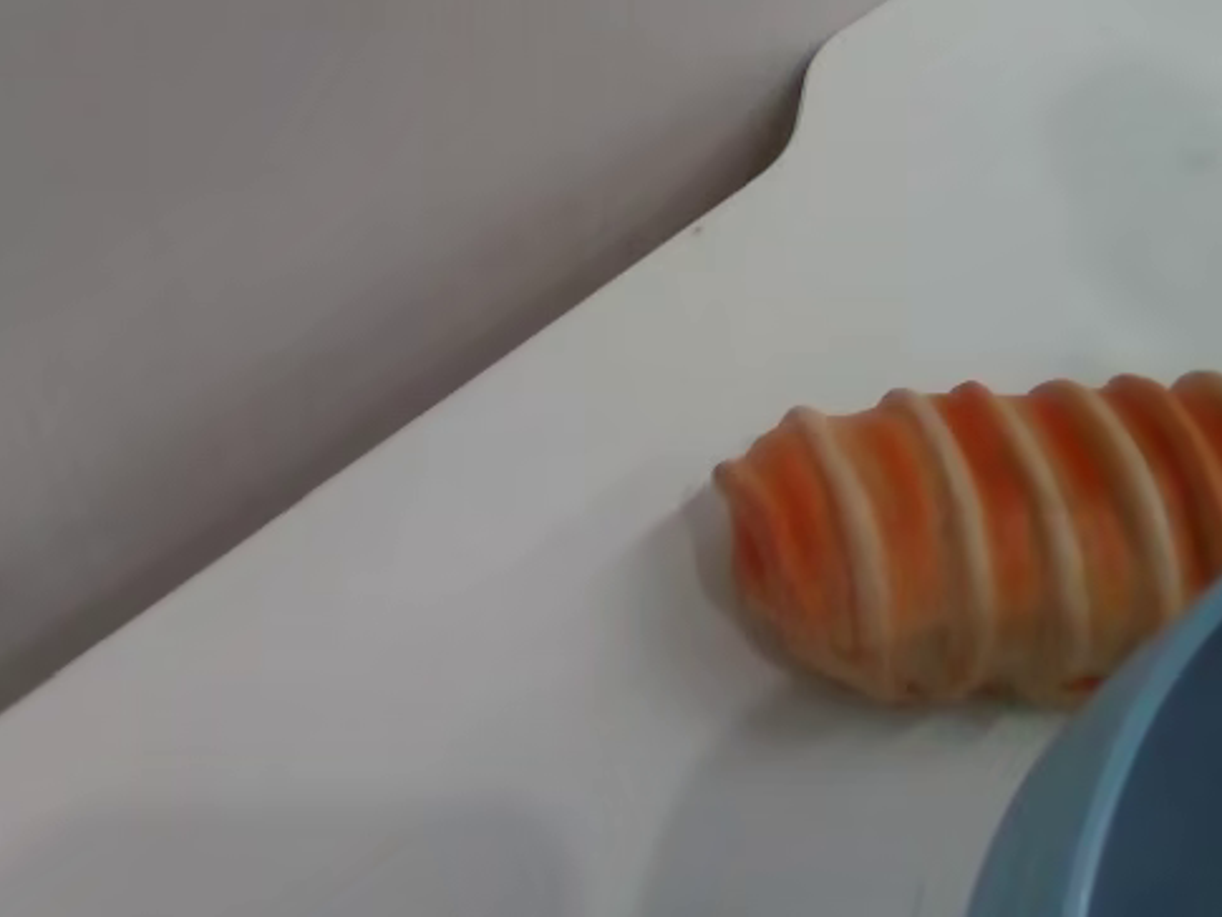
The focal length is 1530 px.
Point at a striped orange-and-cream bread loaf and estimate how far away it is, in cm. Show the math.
Position in the image: (968, 540)
Edge pixels: (1050, 385), (1065, 697)
Apparent span = sqrt((1065 - 1050)**2 + (697 - 385)**2) = 312 px
Actual span ~ 6.2 cm
Depth = focal length * actual span / apparent span = 1530 * 6.2 / 312 = 30.4 cm
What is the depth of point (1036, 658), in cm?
29.2
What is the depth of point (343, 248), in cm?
33.3
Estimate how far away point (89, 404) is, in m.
0.30
